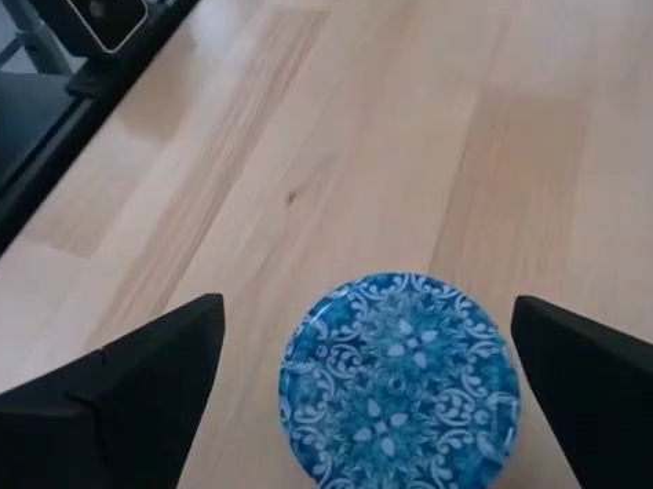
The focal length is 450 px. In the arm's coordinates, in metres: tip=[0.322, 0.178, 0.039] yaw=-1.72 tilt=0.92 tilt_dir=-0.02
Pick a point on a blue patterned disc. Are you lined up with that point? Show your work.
Blue patterned disc: at (401, 382)
Going straight down, the gripper lands at: (378, 329)
Error right in the picture ≈ 0.005 m
Error up in the picture ≈ -0.012 m
Picture right, in the arm's axes = (cos(yaw), sin(yaw)) = (cos(-1.72), sin(-1.72)) = (-0.149, -0.989)
Picture up, in the arm's axes = (-sin(yaw), cos(yaw)) = (0.989, -0.149)
Move = error right × picture right + error up × picture up = 0.005 × (-0.149, -0.989) + (-0.012) × (0.989, -0.149) = (-0.013, -0.003) m
Target = tip + move = (0.322, 0.178) + (-0.013, -0.003) = (0.309, 0.175) m
Distance to move = √((-0.013)² + (-0.003)²) = 0.013 m
Lined up (within 0.02 m)? 0.013 < 0.02, so yes
